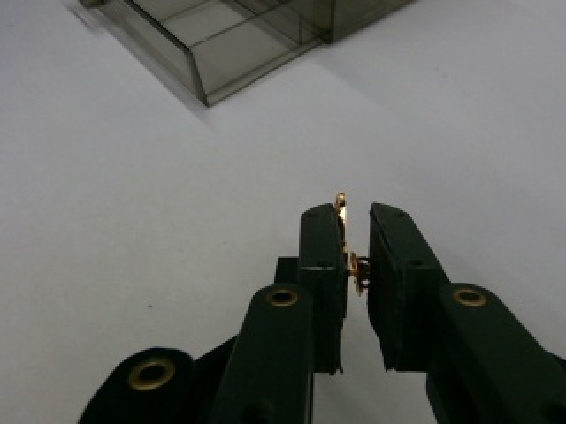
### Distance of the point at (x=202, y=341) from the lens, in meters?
Roughly 0.124 m from the viewpoint.

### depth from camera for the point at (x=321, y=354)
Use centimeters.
It's roughly 7.1 cm from the lens.

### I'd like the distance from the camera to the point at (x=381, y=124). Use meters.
0.175 m.

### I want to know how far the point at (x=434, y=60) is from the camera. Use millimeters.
202 mm from the camera.

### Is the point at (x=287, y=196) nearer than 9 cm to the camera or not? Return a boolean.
False

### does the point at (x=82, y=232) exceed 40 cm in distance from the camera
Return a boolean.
False

